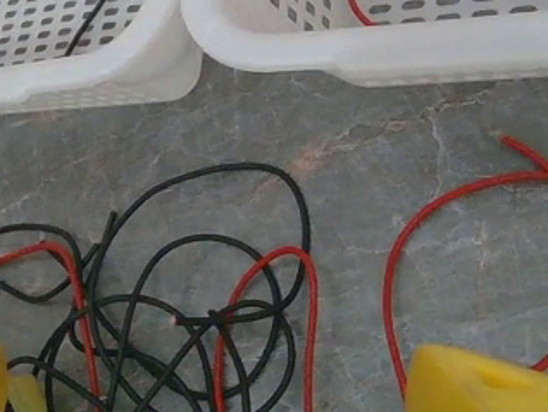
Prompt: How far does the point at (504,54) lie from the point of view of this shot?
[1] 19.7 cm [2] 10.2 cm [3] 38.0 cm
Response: [1]

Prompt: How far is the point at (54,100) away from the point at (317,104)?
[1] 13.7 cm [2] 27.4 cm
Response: [1]

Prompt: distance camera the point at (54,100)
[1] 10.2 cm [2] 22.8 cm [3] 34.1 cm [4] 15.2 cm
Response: [3]

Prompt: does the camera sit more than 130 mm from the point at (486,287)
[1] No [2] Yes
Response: [2]

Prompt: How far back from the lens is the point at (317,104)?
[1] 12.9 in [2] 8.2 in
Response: [1]

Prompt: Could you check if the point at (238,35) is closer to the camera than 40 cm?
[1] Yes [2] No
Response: [1]

